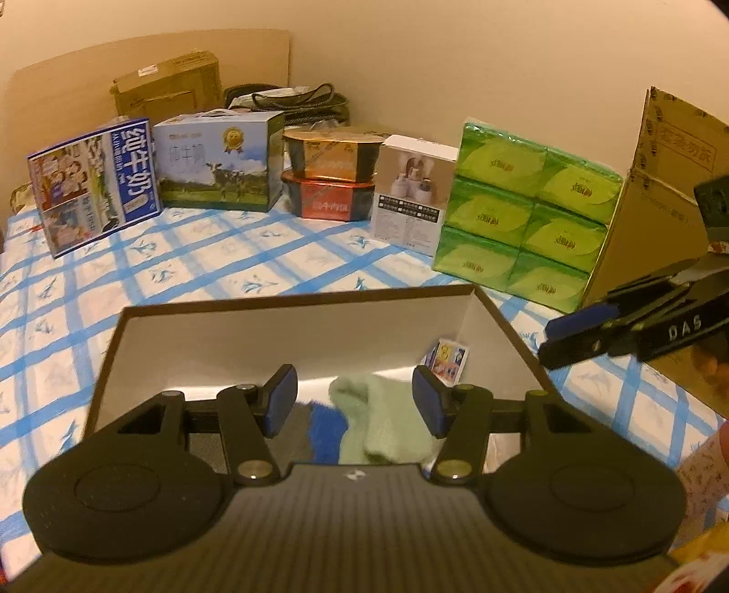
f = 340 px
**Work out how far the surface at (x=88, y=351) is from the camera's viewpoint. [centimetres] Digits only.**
33.6

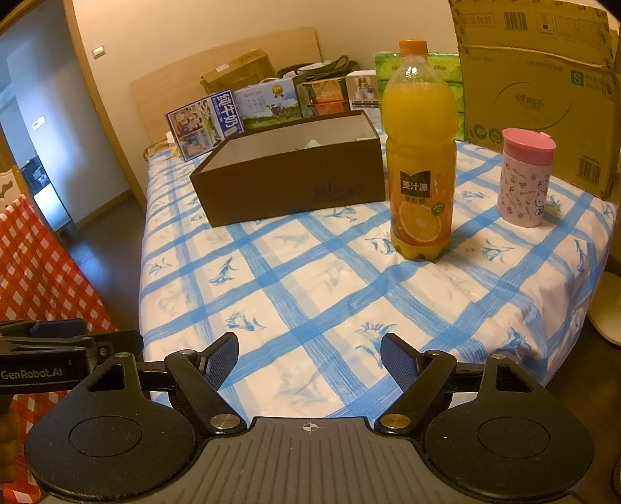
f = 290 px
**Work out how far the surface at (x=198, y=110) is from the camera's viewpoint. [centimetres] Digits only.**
95.2

